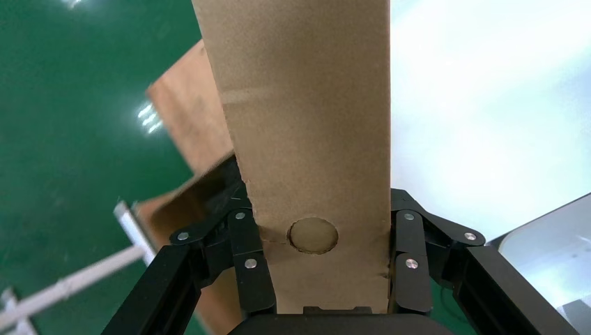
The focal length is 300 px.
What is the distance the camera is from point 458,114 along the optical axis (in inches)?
21.38

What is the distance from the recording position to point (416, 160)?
0.57 meters

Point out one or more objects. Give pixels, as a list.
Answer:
- box (306, 125)

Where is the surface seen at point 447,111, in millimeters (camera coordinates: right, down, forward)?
(273, -108, 544)

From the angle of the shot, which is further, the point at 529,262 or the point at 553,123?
the point at 529,262

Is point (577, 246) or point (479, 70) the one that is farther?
point (577, 246)

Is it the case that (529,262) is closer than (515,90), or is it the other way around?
(515,90)

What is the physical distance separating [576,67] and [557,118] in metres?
0.08

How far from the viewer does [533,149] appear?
0.54 meters

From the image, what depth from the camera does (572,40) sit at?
48.6 centimetres

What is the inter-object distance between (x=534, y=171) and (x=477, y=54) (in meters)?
0.24

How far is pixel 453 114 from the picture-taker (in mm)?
544

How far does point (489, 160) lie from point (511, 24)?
22.9 cm

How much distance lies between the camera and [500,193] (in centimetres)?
56.7

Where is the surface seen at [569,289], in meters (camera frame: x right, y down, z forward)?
(0.806, 0.349, 0.890)

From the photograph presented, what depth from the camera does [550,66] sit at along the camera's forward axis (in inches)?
19.71

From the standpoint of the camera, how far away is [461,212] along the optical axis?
58.6 cm

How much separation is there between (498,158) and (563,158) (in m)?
0.11
